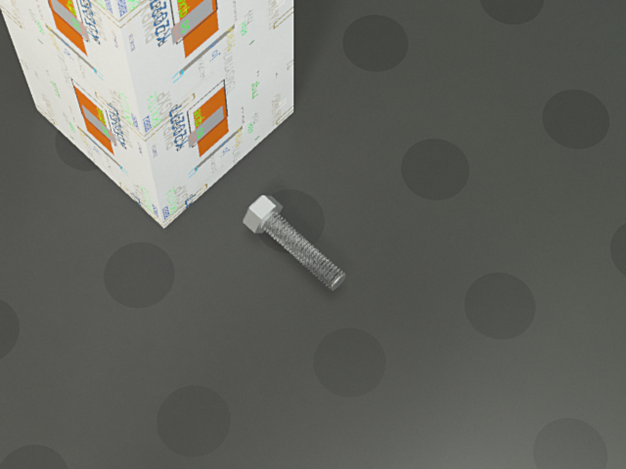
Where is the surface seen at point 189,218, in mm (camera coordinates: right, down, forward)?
(-45, -6, 509)

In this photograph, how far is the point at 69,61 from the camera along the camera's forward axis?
442 mm

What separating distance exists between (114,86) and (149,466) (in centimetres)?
13.2

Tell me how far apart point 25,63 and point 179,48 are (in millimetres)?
93

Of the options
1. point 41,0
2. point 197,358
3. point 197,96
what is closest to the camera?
point 41,0

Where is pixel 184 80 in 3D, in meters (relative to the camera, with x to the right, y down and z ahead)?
(-0.040, -0.047, 0.434)

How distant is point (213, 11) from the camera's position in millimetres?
417

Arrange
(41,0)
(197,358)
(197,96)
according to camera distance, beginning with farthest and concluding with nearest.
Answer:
1. (197,358)
2. (197,96)
3. (41,0)

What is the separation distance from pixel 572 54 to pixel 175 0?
19.9 cm

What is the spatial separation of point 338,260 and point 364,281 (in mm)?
12

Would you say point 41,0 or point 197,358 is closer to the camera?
point 41,0

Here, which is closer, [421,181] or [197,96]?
[197,96]

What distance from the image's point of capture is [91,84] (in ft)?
1.453

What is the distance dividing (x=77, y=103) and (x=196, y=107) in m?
0.045

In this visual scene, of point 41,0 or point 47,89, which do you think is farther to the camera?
point 47,89

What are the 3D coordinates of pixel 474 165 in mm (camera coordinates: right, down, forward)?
(60, -25, 519)

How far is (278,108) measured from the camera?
1.679 feet

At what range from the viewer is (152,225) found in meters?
0.508

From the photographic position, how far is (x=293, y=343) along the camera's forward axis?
1.612 ft

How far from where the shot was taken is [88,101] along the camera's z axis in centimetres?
46.0

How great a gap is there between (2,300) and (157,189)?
7.1 centimetres

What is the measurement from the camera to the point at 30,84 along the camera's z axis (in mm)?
504

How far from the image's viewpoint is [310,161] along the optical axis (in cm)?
51.9
